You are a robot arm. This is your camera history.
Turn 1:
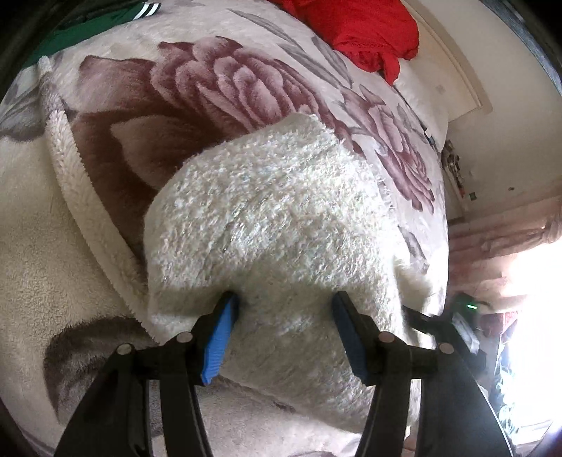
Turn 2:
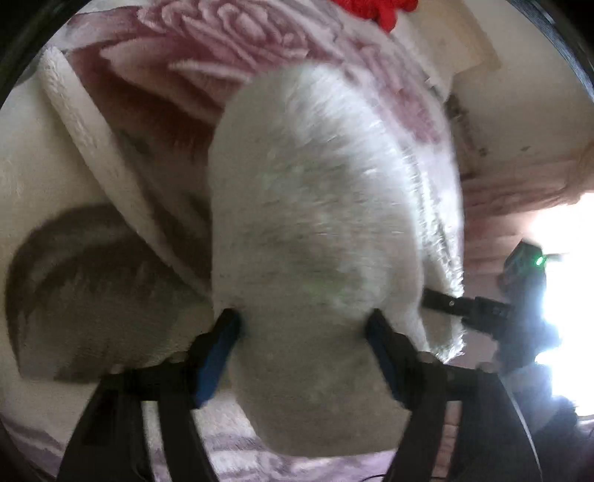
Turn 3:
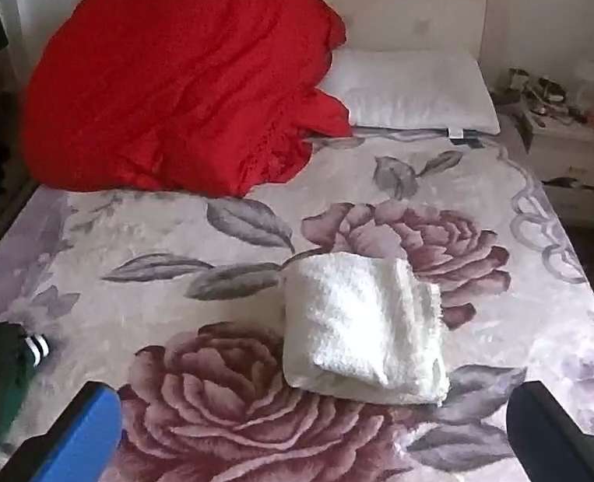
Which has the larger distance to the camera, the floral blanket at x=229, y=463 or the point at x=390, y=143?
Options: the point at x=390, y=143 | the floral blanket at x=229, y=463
the point at x=390, y=143
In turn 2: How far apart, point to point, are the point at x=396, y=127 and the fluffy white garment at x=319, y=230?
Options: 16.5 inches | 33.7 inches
16.5 inches
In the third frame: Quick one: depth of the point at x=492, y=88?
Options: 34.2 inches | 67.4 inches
67.4 inches
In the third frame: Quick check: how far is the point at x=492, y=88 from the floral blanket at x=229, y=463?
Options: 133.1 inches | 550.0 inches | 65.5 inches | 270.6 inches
65.5 inches
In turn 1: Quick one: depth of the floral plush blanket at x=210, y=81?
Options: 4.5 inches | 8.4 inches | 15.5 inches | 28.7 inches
8.4 inches
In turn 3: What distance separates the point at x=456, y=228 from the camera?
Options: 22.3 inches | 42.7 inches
42.7 inches
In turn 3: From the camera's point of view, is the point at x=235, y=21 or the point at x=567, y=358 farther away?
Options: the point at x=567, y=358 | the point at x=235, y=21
the point at x=235, y=21
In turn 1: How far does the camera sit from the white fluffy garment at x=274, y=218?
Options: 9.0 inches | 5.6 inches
5.6 inches
